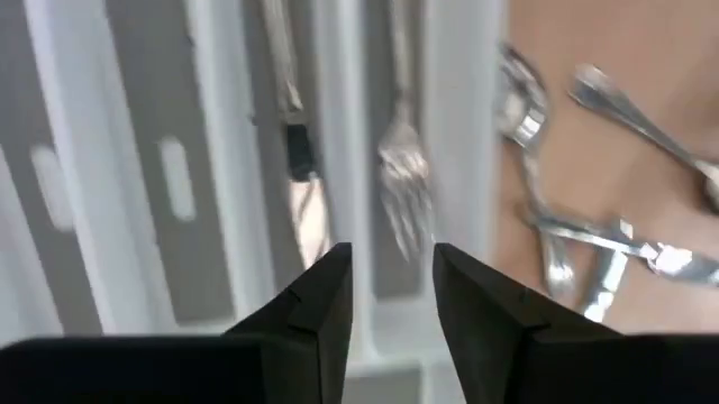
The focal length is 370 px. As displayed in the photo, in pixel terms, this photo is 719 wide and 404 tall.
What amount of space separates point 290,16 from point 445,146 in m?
0.099

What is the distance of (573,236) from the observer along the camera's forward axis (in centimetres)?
24.6

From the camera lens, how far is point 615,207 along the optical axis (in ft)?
0.807

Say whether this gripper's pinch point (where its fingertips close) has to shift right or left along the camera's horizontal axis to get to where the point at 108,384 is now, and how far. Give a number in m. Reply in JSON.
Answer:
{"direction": "left", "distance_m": 0.035}

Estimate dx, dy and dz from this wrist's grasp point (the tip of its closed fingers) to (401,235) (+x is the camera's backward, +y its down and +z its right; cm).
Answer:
(-11.0, 0.2, 1.6)

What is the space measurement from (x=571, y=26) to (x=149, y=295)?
0.278 m

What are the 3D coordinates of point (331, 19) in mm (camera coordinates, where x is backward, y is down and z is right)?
(-165, -82, -11)

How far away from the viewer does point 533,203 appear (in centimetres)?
23.5

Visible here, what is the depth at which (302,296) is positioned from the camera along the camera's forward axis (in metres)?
0.071

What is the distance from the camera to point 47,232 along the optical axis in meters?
0.187

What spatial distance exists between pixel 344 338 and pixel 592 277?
24.3 centimetres

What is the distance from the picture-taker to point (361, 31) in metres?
0.175

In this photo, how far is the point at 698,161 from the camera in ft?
0.802

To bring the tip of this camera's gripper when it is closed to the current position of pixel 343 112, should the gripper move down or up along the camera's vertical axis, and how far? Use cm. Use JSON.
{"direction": "up", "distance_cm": 6.3}

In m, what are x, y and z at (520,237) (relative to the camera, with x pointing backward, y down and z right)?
(-0.241, 0.024, 0.108)

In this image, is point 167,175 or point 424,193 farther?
point 424,193

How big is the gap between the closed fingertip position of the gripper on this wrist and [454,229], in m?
0.098

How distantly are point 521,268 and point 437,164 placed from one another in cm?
10.4

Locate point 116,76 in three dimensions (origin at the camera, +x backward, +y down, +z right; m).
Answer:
(-0.172, -0.059, -0.114)

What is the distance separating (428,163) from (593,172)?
0.117 m

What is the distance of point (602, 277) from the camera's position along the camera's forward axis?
0.262 meters

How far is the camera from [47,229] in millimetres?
186

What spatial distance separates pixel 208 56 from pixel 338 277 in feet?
0.452

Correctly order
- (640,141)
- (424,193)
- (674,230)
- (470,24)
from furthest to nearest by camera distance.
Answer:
(674,230) → (640,141) → (424,193) → (470,24)

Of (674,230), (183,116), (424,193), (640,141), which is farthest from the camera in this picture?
(674,230)

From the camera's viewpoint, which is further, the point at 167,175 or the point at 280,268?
the point at 280,268
